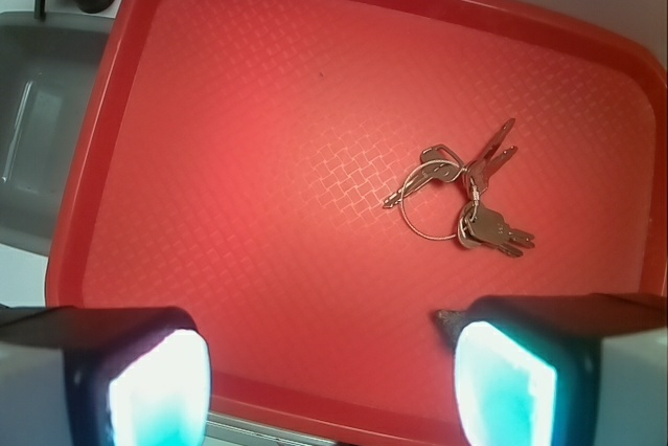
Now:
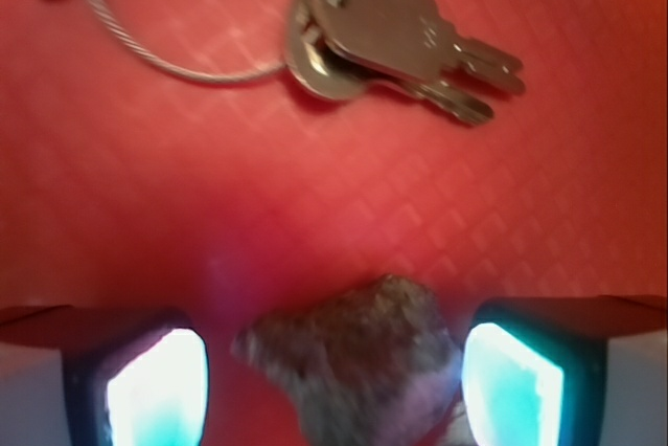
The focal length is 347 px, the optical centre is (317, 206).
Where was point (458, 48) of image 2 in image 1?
[510, 233]
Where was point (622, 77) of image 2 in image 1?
[581, 241]
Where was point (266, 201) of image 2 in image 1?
[443, 276]
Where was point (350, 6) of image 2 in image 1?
[477, 221]
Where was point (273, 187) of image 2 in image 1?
[446, 272]
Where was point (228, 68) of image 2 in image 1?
[436, 234]
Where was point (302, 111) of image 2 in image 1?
[458, 250]
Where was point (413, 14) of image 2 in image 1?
[495, 223]
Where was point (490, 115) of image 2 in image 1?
[522, 254]
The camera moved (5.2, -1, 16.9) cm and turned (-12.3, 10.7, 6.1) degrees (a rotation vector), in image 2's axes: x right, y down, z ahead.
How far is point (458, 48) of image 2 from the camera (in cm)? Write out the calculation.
In image 1: (510, 233)
Lens distortion: small
With the camera's turn undone = (510, 233) rotated by (12.3, -10.7, -6.1) degrees = (432, 143)
Disparity in y = 143 - 48 = 95 px
Pixels from centre = 143 - 206 = -63 px
Depth = (focal length * move down - pixels from centre * move ahead) / disparity = (347 * (-1) - (-63) * 16.9) / 95 = (-347 - (-1064.7)) / 95 = 717.7 / 95 = 7.6 cm
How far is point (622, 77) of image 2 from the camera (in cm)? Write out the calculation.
In image 1: (581, 241)
Lens distortion: too large to triangulate
Depth: about 8.6 cm
